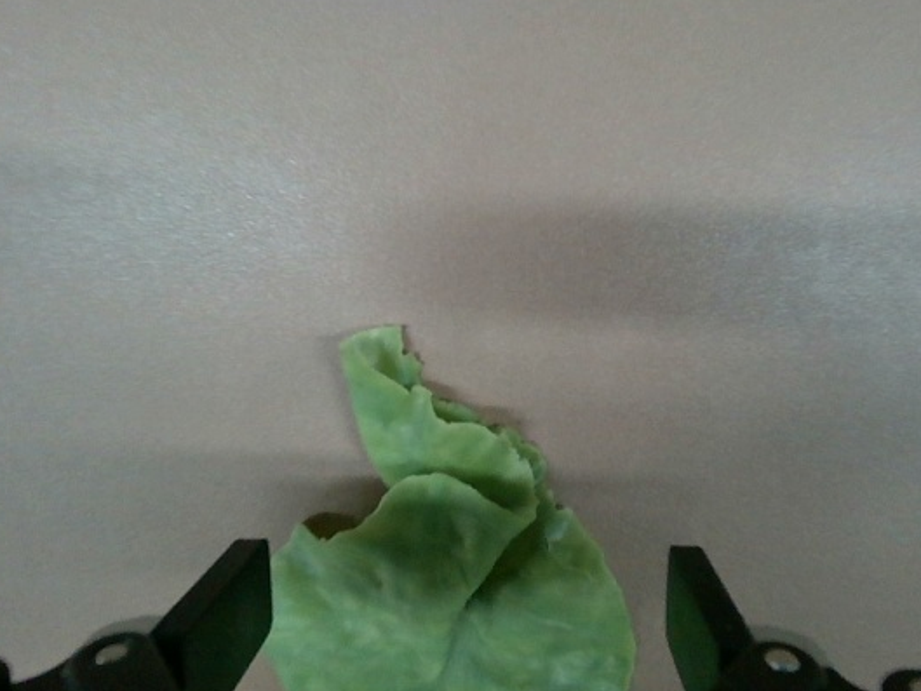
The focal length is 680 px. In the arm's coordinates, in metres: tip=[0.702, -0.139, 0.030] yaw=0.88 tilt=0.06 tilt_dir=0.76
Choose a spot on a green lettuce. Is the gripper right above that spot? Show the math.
Green lettuce: at (465, 611)
Going straight down, the gripper lands at: (470, 556)
Gap right in the image ≈ -0.002 m
Gap up in the image ≈ -0.021 m
Image right, in the arm's axes = (cos(yaw), sin(yaw)) = (cos(0.88), sin(0.88)) = (0.637, 0.771)
Image up, in the arm's axes = (-sin(yaw), cos(yaw)) = (-0.771, 0.637)
Move = gap right × image right + gap up × image up = -0.002 × (0.637, 0.771) + (-0.021) × (-0.771, 0.637) = (0.015, -0.015) m
Target = tip + move = (0.702, -0.139) + (0.015, -0.015) = (0.717, -0.154) m
Distance to move = √(0.015² + (-0.015)²) = 0.021 m
Lined up (within 0.02 m)? 0.021 ≥ 0.02, so no
